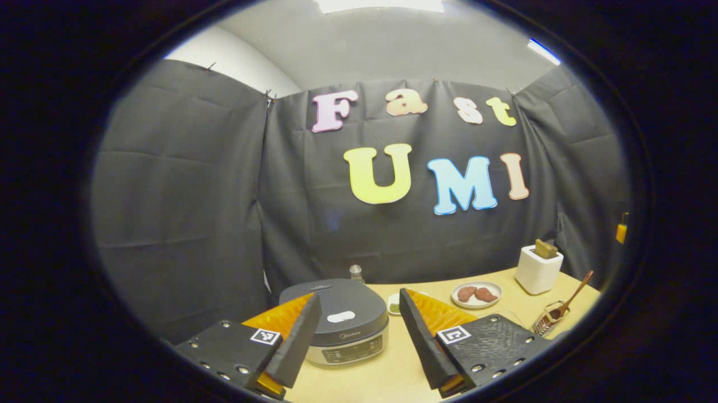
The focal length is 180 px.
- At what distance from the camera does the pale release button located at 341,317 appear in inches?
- 11.1 in.
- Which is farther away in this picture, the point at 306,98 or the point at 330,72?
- The point at 330,72.
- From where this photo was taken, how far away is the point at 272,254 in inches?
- 37.5 in.
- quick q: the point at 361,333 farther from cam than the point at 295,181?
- No.
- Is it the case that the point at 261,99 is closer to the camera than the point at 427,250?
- No.
